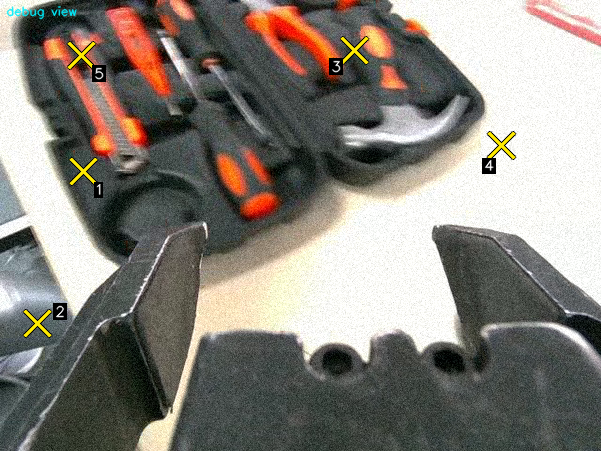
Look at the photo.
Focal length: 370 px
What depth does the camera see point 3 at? 29.2 centimeters
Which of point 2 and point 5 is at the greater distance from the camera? point 2
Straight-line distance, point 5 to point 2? 32.4 centimeters
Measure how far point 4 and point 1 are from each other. 28.0 centimeters
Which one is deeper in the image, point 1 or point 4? point 4
